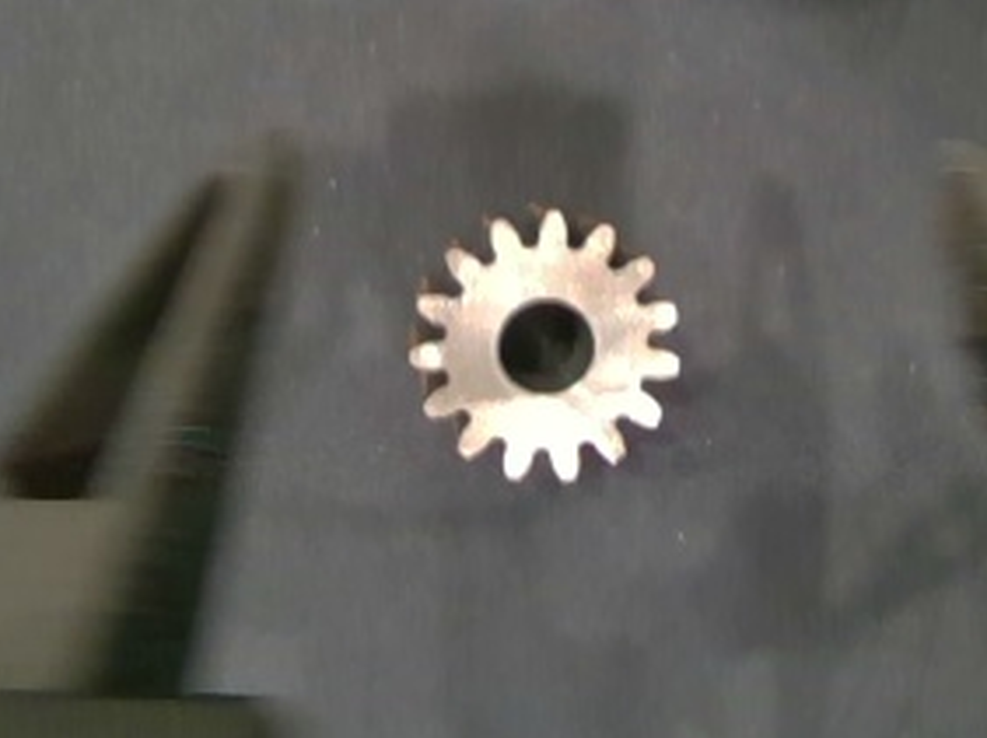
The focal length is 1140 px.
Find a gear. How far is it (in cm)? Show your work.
Location: (544, 358)
Edges: (414, 346), (659, 346)
Apparent size = 659 − 414 = 245 px
True size ≈ 4.0 cm
Depth = focal length × true size ÷ apparent size = 1140 × 4.0 ÷ 245 = 18.6 cm
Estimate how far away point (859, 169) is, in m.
0.20
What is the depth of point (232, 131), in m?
0.19
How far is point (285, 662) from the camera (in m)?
0.20
